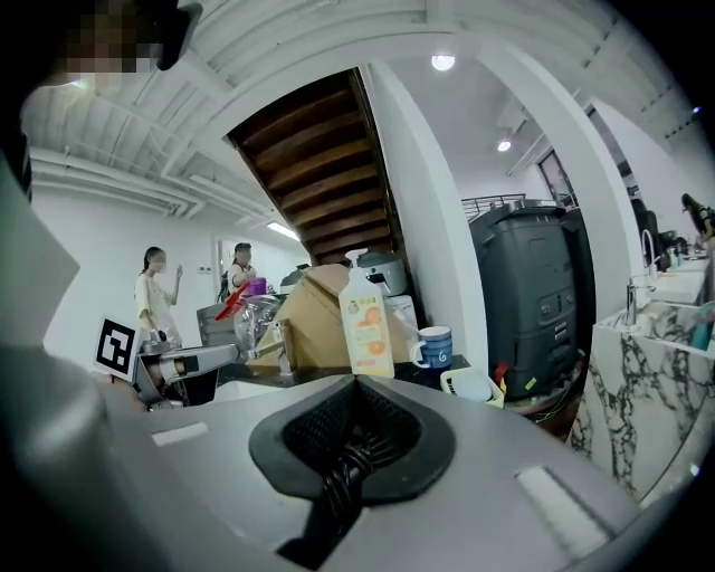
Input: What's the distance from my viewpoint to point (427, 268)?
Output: approximately 113.7cm
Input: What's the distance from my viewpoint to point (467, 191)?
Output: approximately 412.7cm
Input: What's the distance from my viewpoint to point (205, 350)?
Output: approximately 16.3cm
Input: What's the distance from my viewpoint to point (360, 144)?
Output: approximately 133.2cm
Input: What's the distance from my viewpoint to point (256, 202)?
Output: approximately 204.3cm
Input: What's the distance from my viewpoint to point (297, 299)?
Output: approximately 47.6cm
